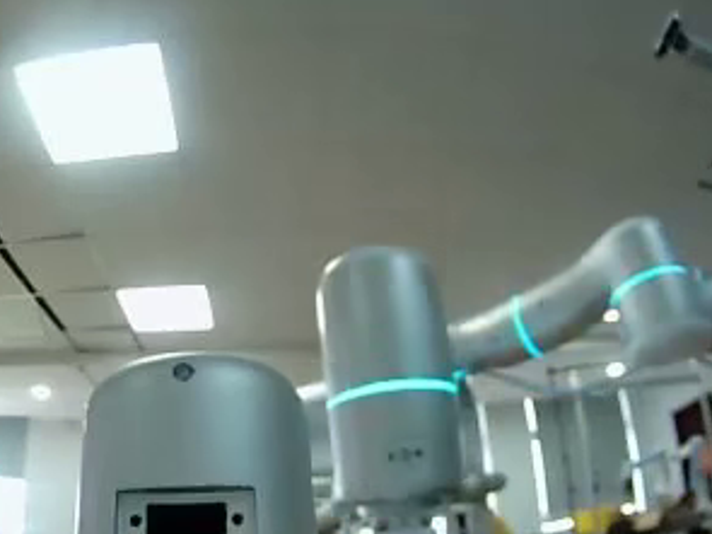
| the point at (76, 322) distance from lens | 3.3 meters |
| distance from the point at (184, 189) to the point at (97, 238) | 0.6 meters |
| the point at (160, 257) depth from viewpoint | 2.9 meters |
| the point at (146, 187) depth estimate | 2.4 meters |
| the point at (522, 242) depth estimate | 3.3 meters |
